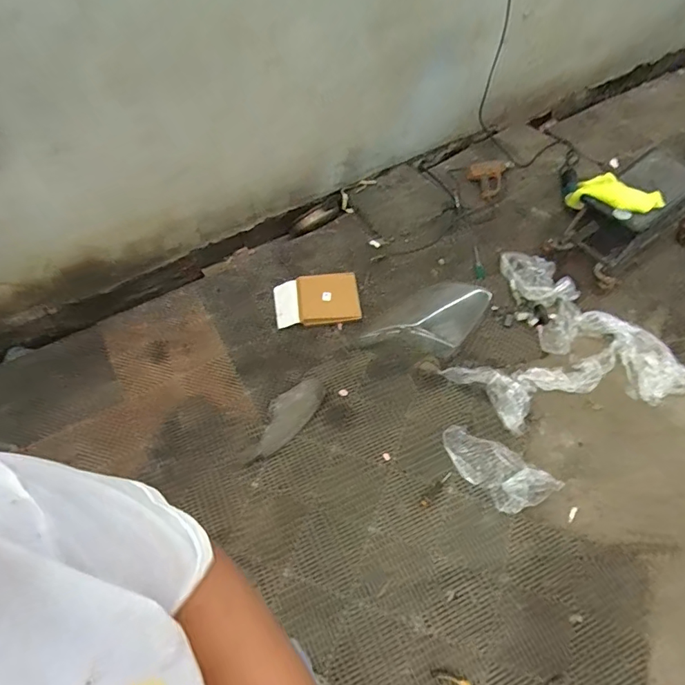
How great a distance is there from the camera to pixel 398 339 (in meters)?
1.794

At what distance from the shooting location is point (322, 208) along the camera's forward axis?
2135 mm

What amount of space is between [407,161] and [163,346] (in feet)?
4.885

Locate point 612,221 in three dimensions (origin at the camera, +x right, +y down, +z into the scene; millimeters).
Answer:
(1025, -460, 1758)

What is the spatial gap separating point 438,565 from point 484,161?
73.27 inches

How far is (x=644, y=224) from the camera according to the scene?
5.598 feet

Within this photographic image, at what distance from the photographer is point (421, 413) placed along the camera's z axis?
1.632m

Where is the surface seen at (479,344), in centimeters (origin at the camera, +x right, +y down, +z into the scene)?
(52.2, 0.9, 176.7)

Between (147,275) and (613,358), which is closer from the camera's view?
(613,358)

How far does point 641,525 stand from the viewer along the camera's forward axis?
56.33 inches

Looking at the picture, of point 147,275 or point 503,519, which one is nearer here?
point 503,519

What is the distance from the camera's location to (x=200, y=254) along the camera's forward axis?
6.776 ft

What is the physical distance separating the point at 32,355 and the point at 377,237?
4.908ft

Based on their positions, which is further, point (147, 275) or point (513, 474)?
point (147, 275)

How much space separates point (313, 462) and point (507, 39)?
6.132 ft

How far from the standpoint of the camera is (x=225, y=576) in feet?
1.202

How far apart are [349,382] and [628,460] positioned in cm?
97.6

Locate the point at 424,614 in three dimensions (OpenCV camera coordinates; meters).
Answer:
(0.232, 0.772, 1.313)

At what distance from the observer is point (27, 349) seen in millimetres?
1873

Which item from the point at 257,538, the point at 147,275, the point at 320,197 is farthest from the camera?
the point at 320,197

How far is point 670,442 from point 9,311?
7.945 feet

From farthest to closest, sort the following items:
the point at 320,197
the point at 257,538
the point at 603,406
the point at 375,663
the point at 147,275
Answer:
the point at 320,197
the point at 147,275
the point at 603,406
the point at 257,538
the point at 375,663

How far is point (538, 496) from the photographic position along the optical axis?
1481 millimetres
